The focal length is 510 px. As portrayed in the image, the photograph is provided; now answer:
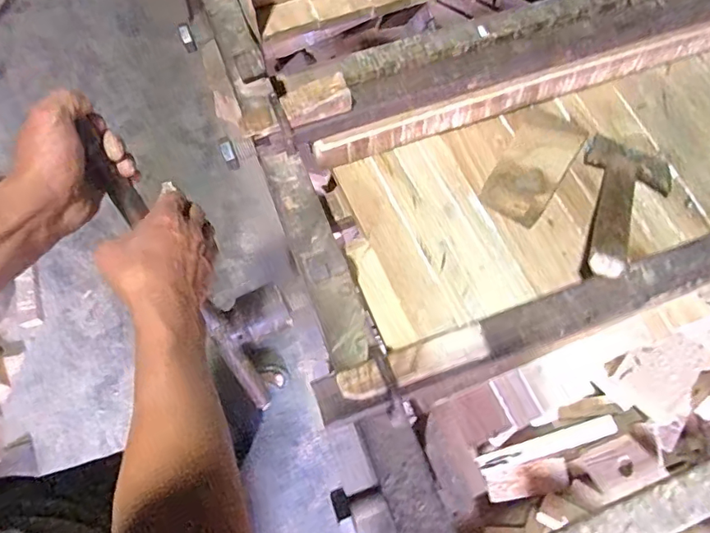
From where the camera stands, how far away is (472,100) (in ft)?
2.353

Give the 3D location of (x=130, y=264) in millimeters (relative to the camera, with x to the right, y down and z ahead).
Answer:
(-180, -2, 409)

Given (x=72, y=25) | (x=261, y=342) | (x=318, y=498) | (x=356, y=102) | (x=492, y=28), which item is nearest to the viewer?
(x=356, y=102)

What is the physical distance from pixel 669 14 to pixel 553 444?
0.862 meters

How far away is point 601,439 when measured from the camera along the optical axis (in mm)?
1123

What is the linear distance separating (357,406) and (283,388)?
845 mm

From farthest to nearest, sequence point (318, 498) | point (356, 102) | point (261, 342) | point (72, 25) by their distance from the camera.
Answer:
point (72, 25)
point (261, 342)
point (318, 498)
point (356, 102)

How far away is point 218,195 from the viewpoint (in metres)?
1.531

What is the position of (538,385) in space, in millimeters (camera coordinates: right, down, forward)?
(222, 143, 617)

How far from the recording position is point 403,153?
2.476ft

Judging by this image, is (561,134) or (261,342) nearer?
(561,134)

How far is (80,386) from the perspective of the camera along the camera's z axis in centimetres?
135.1

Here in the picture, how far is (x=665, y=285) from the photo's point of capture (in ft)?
1.845

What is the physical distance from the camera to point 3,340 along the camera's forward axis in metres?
1.401

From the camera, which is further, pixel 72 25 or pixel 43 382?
pixel 72 25

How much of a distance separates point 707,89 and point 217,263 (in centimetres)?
117.0

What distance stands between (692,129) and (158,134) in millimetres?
1550

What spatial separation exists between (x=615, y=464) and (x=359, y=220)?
0.834m

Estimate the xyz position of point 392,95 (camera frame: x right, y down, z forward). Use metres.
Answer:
(0.049, -0.225, 0.674)

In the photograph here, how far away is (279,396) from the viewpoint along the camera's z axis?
4.315ft

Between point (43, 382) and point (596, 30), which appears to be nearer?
point (596, 30)

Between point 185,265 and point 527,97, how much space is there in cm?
57.9

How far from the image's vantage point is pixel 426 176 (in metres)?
0.739
